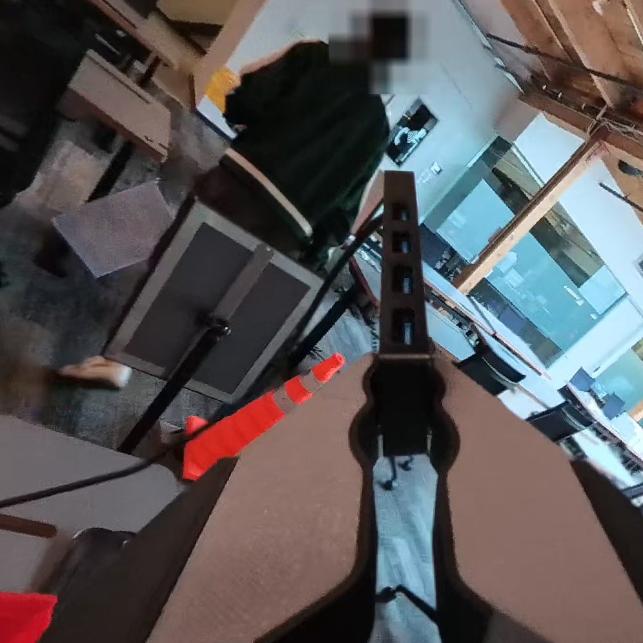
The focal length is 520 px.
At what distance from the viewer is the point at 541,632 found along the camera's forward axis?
56 millimetres

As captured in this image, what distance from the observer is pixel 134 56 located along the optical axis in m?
3.834

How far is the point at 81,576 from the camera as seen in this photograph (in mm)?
618

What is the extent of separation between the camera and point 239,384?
3.260 feet

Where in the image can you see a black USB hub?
[401, 272]

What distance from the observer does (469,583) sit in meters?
0.065

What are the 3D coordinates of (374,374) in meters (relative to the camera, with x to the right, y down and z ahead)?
(0.013, 0.013, 0.120)

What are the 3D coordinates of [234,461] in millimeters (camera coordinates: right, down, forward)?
(-15, 26, 95)

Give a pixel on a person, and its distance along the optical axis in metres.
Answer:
[316, 130], 1.785 metres

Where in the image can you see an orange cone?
[256, 419]

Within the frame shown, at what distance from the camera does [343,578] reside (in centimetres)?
6.8

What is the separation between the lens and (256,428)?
1.938 meters

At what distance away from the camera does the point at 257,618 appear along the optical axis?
0.064 m
